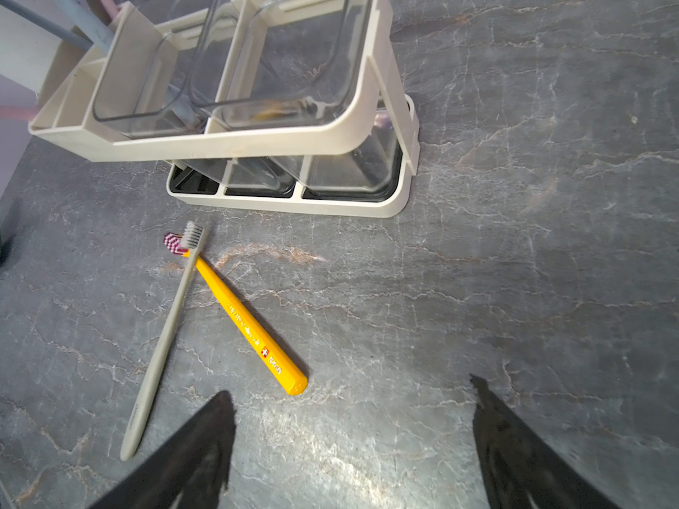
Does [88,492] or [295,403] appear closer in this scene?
[295,403]

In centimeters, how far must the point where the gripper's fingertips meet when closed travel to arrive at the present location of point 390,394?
8.6

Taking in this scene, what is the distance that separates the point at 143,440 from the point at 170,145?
0.227m

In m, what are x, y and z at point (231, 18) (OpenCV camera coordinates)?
(-0.059, -0.121, 0.157)

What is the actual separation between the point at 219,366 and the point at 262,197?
128 millimetres

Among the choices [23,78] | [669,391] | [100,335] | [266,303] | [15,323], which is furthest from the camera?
[23,78]

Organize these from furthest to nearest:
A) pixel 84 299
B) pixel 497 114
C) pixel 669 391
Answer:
pixel 84 299 → pixel 497 114 → pixel 669 391

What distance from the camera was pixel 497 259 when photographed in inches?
6.49

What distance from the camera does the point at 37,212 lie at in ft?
1.358

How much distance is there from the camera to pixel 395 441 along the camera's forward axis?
166 mm

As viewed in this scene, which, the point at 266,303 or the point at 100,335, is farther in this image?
the point at 100,335

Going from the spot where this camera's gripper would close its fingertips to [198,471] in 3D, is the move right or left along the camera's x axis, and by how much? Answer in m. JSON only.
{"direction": "left", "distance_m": 0.045}

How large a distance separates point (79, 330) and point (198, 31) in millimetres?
305

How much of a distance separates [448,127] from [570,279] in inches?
4.58

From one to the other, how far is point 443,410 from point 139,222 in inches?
13.07

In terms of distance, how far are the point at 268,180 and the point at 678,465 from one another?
0.857 feet

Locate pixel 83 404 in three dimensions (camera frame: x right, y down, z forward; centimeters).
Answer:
(-24.0, 13.1, 28.2)

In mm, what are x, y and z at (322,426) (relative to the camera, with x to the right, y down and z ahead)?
(-10, 102, 185)

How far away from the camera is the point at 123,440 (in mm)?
242

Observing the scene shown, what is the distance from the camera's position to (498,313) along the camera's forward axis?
15.9 centimetres

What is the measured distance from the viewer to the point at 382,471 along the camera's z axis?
16.5 cm

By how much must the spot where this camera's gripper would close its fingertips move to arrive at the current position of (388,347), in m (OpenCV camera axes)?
(0.027, 0.006, 0.083)

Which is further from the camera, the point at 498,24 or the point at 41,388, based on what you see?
the point at 41,388

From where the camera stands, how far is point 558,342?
145 mm

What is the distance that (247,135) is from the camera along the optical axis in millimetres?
129

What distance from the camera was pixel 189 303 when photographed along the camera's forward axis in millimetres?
257

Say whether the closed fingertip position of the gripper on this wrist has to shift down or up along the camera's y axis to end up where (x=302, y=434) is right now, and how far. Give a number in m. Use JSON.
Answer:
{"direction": "down", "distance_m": 0.061}
